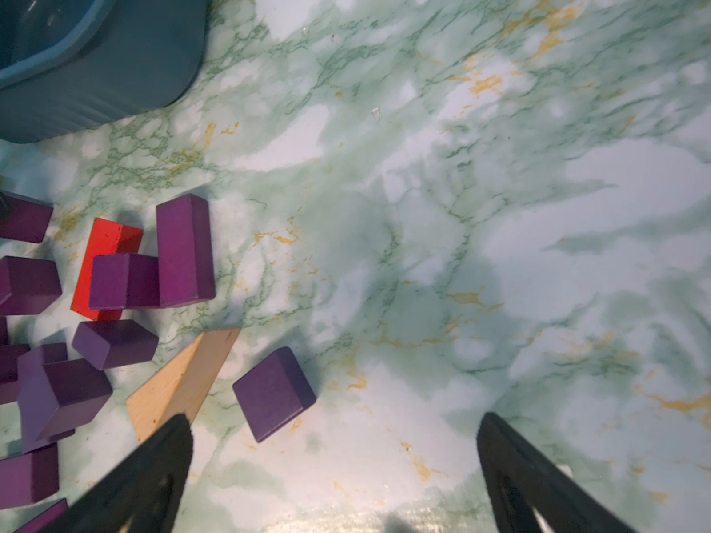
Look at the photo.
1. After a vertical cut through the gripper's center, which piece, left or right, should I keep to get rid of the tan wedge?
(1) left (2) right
(2) right
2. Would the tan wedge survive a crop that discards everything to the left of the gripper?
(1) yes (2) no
(2) no
